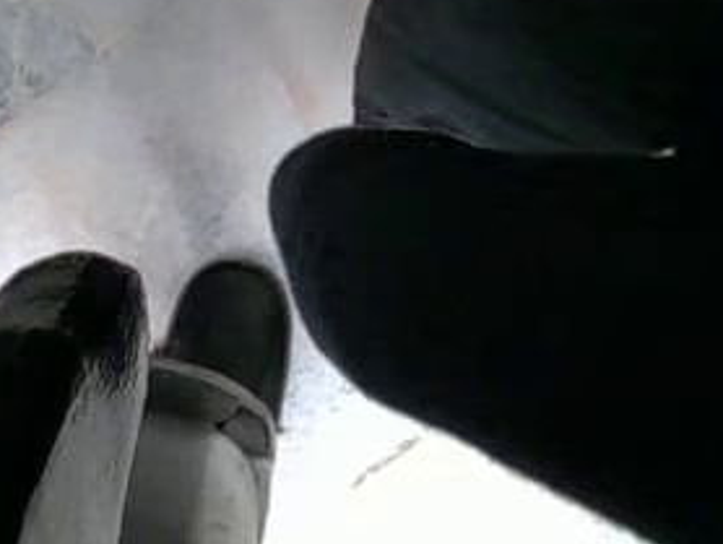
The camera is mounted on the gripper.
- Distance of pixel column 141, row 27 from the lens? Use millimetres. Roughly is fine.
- roughly 577 millimeters
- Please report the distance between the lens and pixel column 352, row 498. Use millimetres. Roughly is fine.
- roughly 628 millimeters
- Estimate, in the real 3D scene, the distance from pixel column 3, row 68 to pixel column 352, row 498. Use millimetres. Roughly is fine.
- roughly 321 millimeters
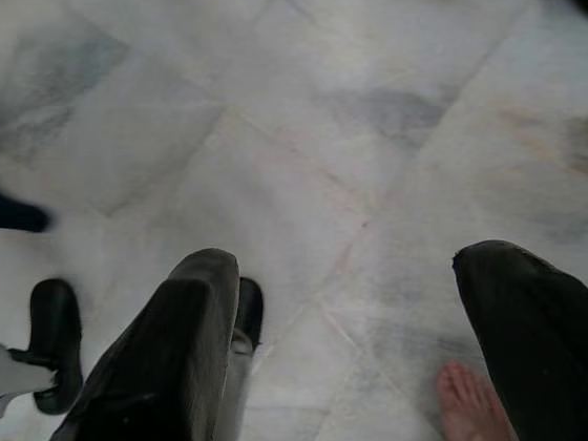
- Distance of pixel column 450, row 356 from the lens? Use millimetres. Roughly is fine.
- roughly 641 millimeters
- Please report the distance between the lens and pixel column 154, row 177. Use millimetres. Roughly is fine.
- roughly 620 millimeters
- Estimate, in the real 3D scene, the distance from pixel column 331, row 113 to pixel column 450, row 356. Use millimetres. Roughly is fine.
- roughly 407 millimeters
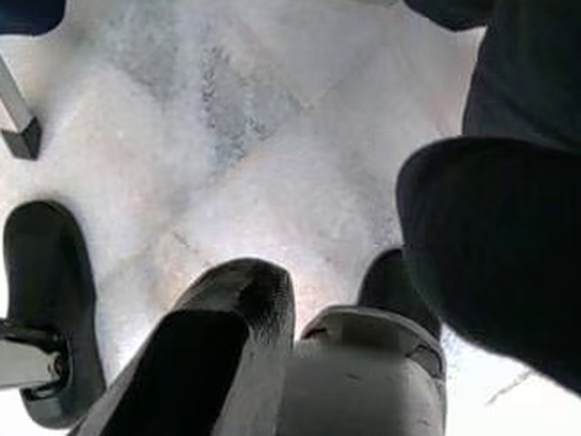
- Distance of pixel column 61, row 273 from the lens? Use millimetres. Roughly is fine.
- roughly 631 millimeters
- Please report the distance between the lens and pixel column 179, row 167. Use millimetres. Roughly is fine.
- roughly 620 millimeters
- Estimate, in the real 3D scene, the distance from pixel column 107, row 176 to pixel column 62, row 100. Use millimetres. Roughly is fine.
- roughly 74 millimeters
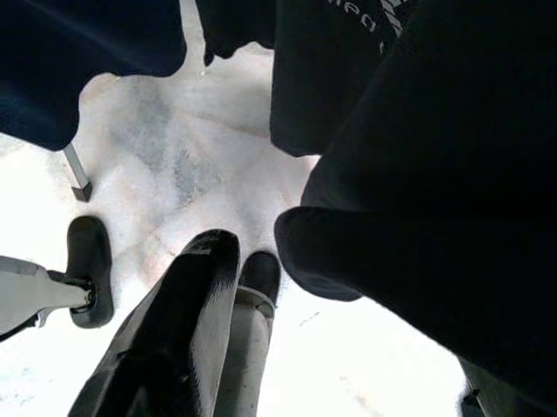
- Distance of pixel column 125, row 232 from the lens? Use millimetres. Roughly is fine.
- roughly 615 millimeters
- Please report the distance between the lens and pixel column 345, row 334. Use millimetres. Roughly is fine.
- roughly 612 millimeters
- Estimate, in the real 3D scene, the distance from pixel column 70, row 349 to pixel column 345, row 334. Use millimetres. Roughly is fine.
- roughly 485 millimeters
